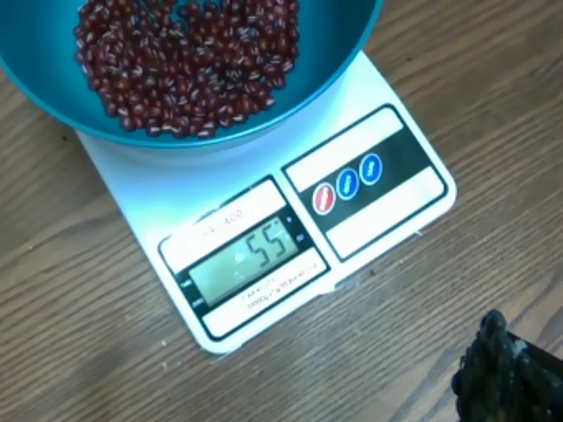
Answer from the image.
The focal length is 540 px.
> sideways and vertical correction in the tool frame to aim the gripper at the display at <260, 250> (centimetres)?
right: 2.2 centimetres and down: 8.4 centimetres
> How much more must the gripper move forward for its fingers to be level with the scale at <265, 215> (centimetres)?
about 15.8 centimetres
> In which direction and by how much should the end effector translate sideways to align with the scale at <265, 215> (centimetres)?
right: 2.4 centimetres
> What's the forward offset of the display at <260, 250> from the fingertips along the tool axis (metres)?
about 0.148 metres
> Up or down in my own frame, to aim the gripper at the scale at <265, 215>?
down
